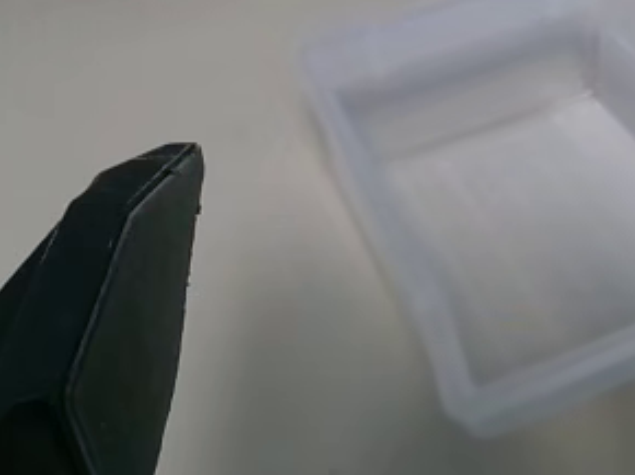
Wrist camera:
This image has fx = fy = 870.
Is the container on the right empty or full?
The part of the container in view looks empty.

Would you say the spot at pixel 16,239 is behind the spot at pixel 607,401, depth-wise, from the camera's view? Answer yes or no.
yes

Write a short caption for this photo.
Dark gripper finger beside a pale plastic tray

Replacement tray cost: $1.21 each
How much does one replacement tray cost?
One replacement tray costs $1.21.

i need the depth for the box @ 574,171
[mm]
266 millimetres

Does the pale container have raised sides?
Yes, it does.

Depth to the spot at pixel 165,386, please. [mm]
108 millimetres

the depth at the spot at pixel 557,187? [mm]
263 millimetres

